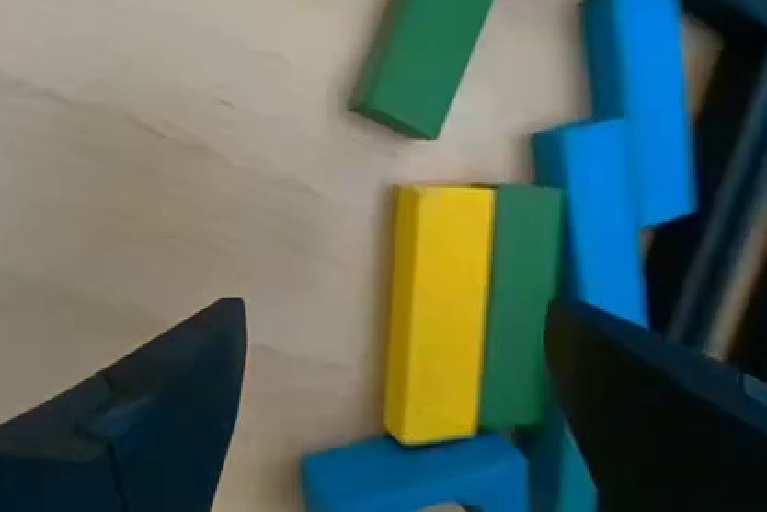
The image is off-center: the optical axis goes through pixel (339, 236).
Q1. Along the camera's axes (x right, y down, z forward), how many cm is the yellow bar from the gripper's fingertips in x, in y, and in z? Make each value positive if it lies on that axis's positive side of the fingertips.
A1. (2.0, -2.3, 6.3)

